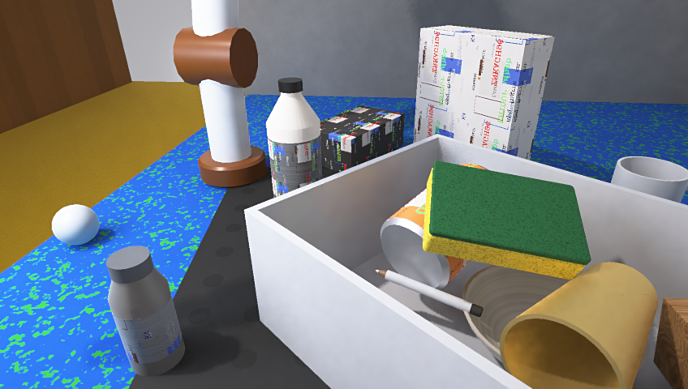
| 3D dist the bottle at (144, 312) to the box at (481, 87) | 17.6 in. |
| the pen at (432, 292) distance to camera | 13.9 in. |
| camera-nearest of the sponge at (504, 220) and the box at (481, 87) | The sponge. |
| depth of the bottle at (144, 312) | 12.5 in. |
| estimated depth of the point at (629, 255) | 14.8 in. |
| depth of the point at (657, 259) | 14.2 in. |
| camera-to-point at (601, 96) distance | 41.2 in. |
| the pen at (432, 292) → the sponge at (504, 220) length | 3.5 in. |
